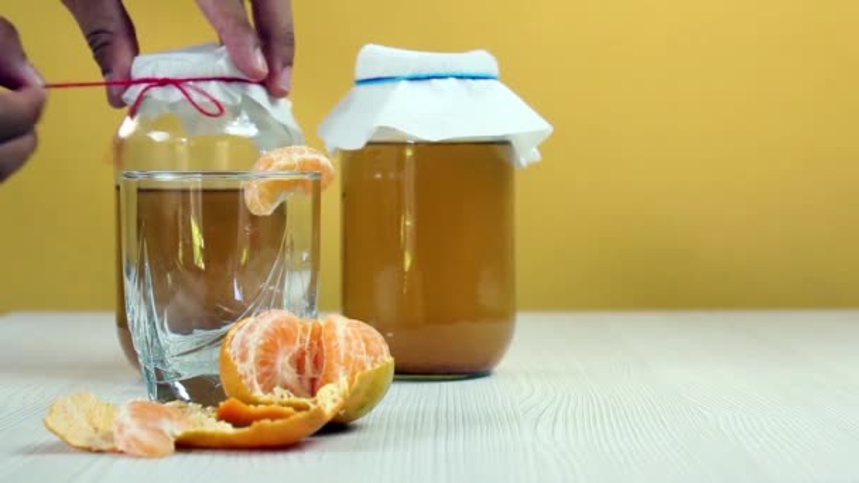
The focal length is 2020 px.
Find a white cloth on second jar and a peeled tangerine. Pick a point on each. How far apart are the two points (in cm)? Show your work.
White cloth on second jar: pixel (433, 103), depth ≈ 95.9 cm
Peeled tangerine: pixel (257, 390), depth ≈ 82.5 cm
Offset across the image ≈ 14.5 cm
Depth offset = 95.9 − 82.5 = 13.4 cm
Straight-line distance = √(offset across the image² + depth offset²) = √(14.5² + 13.4²) = 19.7 cm
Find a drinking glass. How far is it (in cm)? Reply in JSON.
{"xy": [211, 267], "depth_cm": 86.8}
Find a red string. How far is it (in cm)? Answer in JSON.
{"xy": [161, 82], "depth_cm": 95.6}
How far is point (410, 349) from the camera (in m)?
0.97
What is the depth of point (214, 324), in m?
0.87
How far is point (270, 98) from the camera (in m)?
0.98
